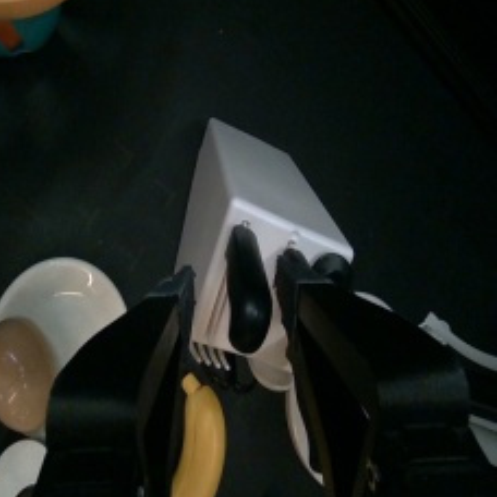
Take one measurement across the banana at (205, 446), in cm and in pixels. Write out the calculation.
Real size ≈ 3.3 cm
Endpoints: (181, 444), (225, 449)
Apparent size = sqrt((225 - 181)^2 + (449 - 444)^2) = 44 px
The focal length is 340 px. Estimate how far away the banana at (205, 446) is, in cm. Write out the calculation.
Distance = focal length * real size / apparent size = 340 * 3.3 / 44 = 25.5 cm
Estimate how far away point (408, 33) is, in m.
0.372
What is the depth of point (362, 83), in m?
0.352
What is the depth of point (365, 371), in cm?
7.7
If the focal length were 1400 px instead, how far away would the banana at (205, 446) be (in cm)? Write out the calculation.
Distance = focal length * real size / apparent size = 1400 * 3.3 / 44 = 105.0 cm
